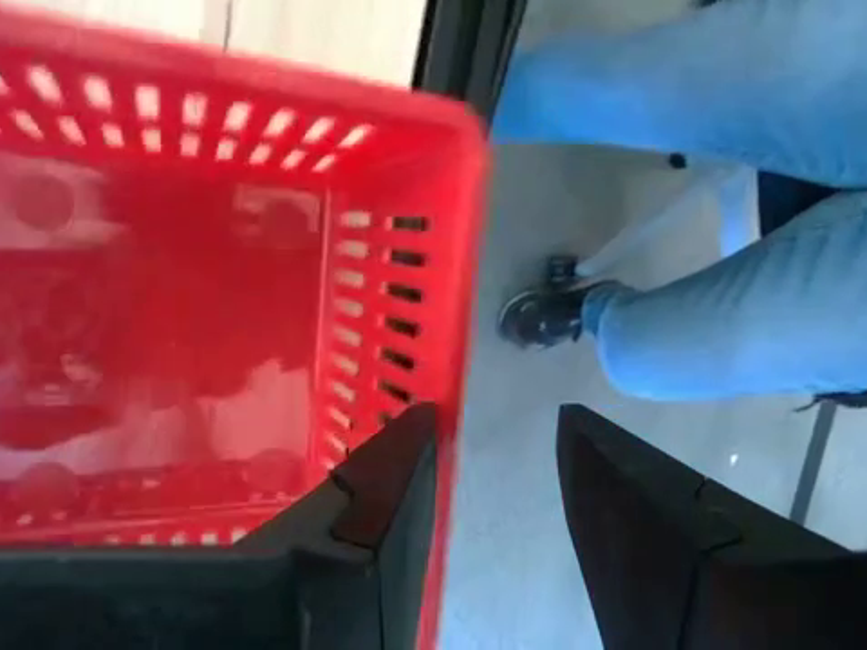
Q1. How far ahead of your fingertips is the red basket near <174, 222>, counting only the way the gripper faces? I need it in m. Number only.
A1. 0.045

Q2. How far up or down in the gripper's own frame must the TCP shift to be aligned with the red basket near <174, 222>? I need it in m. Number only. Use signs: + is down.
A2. -0.032

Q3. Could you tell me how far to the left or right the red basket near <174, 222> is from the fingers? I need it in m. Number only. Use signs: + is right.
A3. -0.078

